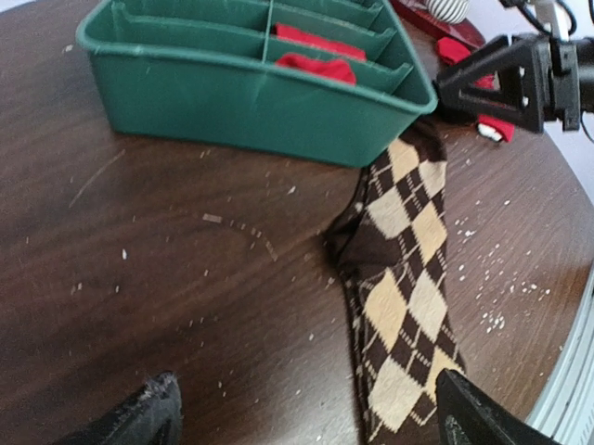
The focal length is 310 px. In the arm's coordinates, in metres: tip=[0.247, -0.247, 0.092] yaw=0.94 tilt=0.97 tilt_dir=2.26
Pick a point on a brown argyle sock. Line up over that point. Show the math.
Brown argyle sock: at (386, 241)
Going straight down, the gripper lands at: (262, 387)
Gap right in the image ≈ 0.077 m
Gap up in the image ≈ 0.096 m
Image right, in the arm's axes = (cos(yaw), sin(yaw)) = (cos(0.94), sin(0.94)) = (0.590, 0.808)
Image up, in the arm's axes = (-sin(yaw), cos(yaw)) = (-0.808, 0.590)
Move = gap right * image right + gap up * image up = 0.077 * (0.590, 0.808) + 0.096 * (-0.808, 0.590) = (-0.032, 0.119) m
Goal = tip + move = (0.247, -0.247) + (-0.032, 0.119) = (0.215, -0.128) m
Length of the move = sqrt((-0.032)^2 + 0.119^2) = 0.123 m
Lined up before moving (within 0.02 m)? 0.123 >= 0.02, so no
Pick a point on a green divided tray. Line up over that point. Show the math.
Green divided tray: at (184, 69)
Going straight down, the gripper lands at: (262, 387)
Gap right in the image ≈ -0.070 m
Gap up in the image ≈ 0.147 m
Image right, in the arm's axes = (cos(yaw), sin(yaw)) = (cos(0.94), sin(0.94)) = (0.590, 0.808)
Image up, in the arm's axes = (-sin(yaw), cos(yaw)) = (-0.808, 0.590)
Move = gap right * image right + gap up * image up = -0.070 * (0.590, 0.808) + 0.147 * (-0.808, 0.590) = (-0.160, 0.030) m
Goal = tip + move = (0.247, -0.247) + (-0.160, 0.030) = (0.087, -0.217) m
Length of the move = sqrt((-0.160)^2 + 0.030^2) = 0.163 m
Lined up before moving (within 0.02 m)? 0.163 >= 0.02, so no
